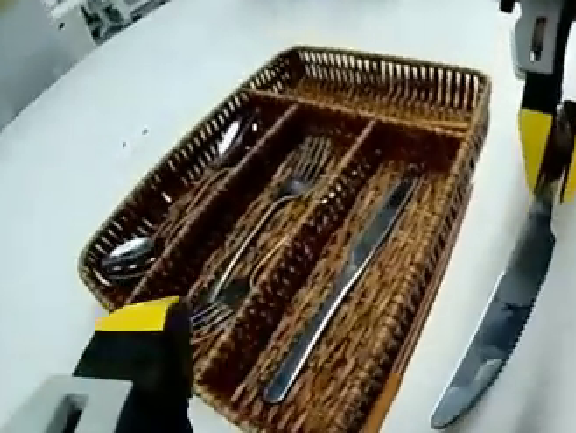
Input: What's the range from the camera to the wicker basket at (312, 239)? Measure in cm.
Output: 27.3 centimetres
Input: Tell me the distance from the viewpoint to pixel (214, 41). Measure in cm.
Output: 63.4 centimetres
Input: how far away is pixel (133, 53) from the camera in this shot
Measure in cm.
Output: 73.5 centimetres
Input: How much distance separates the camera from pixel (534, 16)? Measure in cm.
Output: 14.9 centimetres
Input: How far away does pixel (121, 155) sit from the point where this was shot? Measure in cm.
Output: 46.7 centimetres
Input: Checking: how far is pixel (442, 369) from my camera right now? Measure in cm.
Output: 21.3 centimetres
